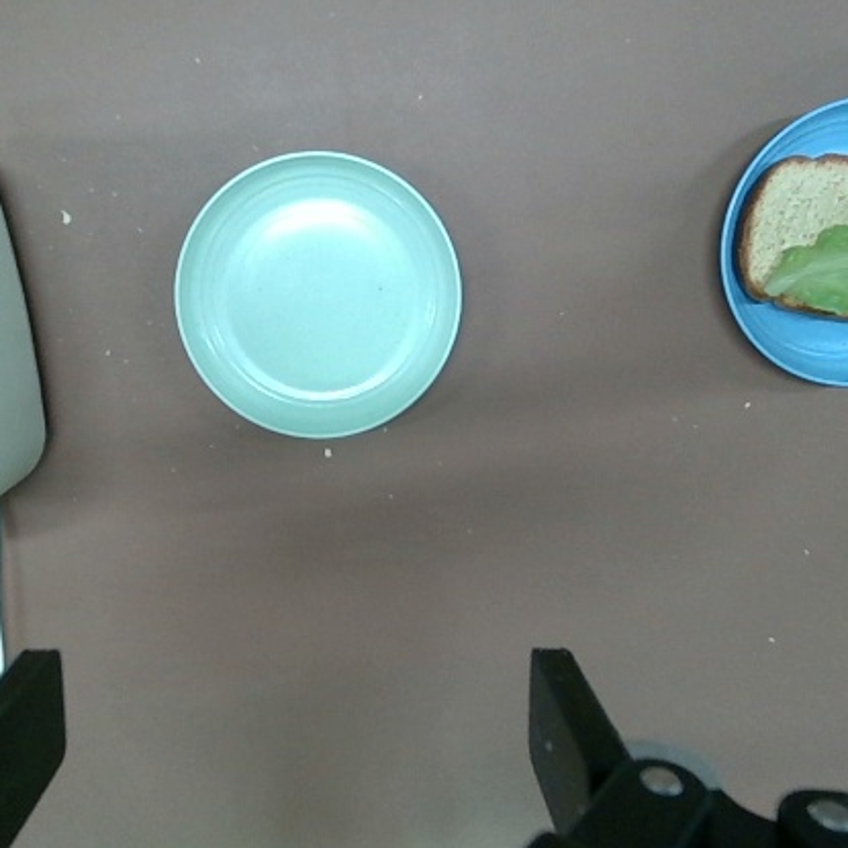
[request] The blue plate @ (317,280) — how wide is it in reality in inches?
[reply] approximately 7.7 inches
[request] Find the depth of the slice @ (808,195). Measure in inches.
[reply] approximately 21.0 inches
